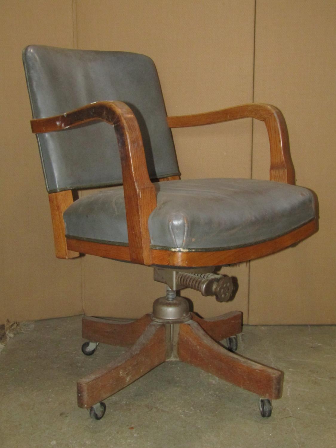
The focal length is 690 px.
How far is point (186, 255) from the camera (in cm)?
135.3
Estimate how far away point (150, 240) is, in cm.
138.1
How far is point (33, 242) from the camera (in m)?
2.083
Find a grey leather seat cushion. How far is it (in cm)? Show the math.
Pixel: (198, 214)
Edge pixels: (65, 222), (314, 209)
Size in the image = √((314 − 65)² + (222 − 209)²) = 249 px
True size ≈ 52.3 cm
Distance from the camera = focal length × true size ÷ size in the image = 690 × 52.3 ÷ 249 = 144.9 cm
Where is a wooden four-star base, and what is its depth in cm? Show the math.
Pixel: (172, 347)
Edge pixels: (84, 336), (283, 374)
Size in the image = √((283 − 84)² + (374 − 336)²) = 203 px
True size ≈ 49.0 cm
Distance from the camera = focal length × true size ÷ size in the image = 690 × 49.0 ÷ 203 = 166.6 cm
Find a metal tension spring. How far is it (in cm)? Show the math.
Pixel: (208, 284)
Edge pixels: (176, 276), (232, 290)
Size in the image = √((232 − 176)² + (290 − 276)²) = 58 px
True size ≈ 12.9 cm
Distance from the camera = focal length × true size ÷ size in the image = 690 × 12.9 ÷ 58 = 153.5 cm
